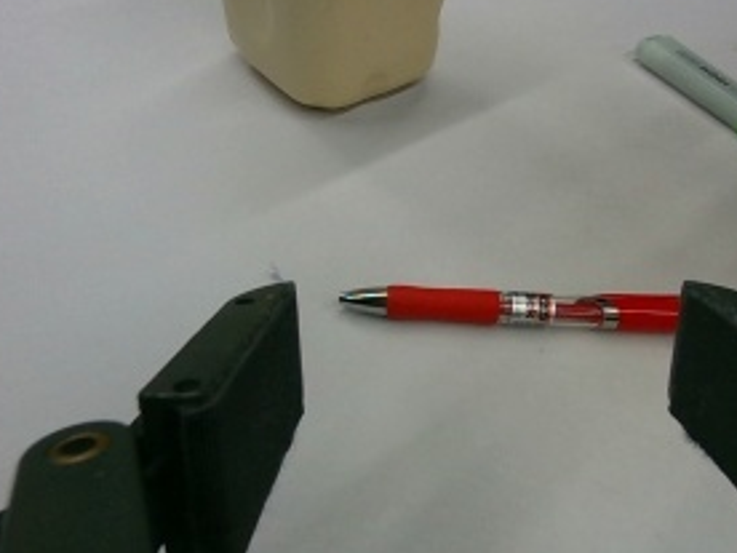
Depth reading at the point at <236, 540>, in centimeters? 7.4 centimeters
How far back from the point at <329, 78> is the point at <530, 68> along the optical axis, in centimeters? 6.4 centimeters
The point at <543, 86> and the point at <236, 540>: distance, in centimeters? 29.3 centimeters
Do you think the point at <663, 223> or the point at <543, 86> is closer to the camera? the point at <663, 223>
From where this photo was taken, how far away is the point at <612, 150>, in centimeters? 27.3 centimeters
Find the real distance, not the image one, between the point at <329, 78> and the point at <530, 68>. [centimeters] 12.9 centimeters
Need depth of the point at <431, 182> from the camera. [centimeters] 25.0 centimeters
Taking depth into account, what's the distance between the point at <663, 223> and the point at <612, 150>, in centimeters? 5.1 centimeters
